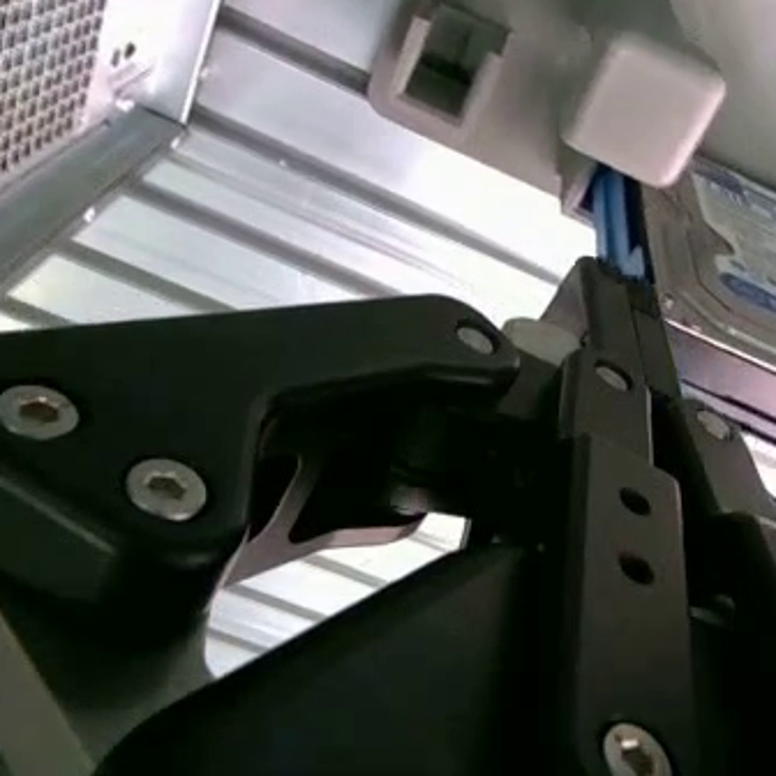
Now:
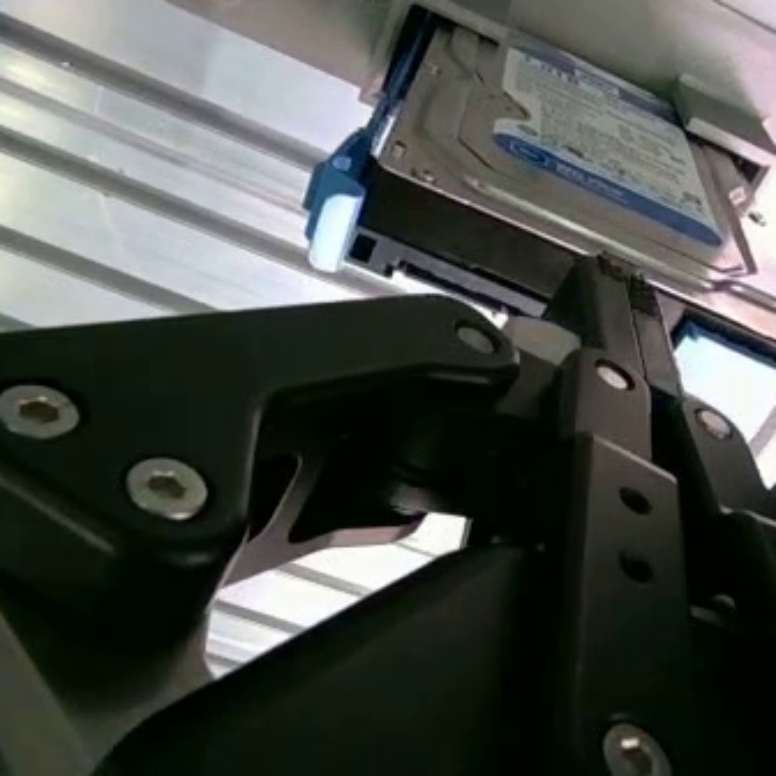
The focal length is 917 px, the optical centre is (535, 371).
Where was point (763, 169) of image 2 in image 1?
out of view
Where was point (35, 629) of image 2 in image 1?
on the gripper
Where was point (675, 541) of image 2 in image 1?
on the gripper
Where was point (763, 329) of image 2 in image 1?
out of view
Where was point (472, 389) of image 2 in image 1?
on the gripper
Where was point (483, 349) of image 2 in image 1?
on the gripper
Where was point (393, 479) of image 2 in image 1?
on the gripper
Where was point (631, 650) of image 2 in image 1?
on the gripper
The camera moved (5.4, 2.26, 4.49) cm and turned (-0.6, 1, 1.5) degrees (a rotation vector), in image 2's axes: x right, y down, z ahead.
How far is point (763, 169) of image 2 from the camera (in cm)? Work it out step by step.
Same point in image 1: out of view, so can't triangulate
Depth by eye: about 28.4 cm
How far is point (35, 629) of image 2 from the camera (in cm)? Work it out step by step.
Same point in image 1: it moves with the camera, so can't triangulate
Depth by eye: about 7.1 cm
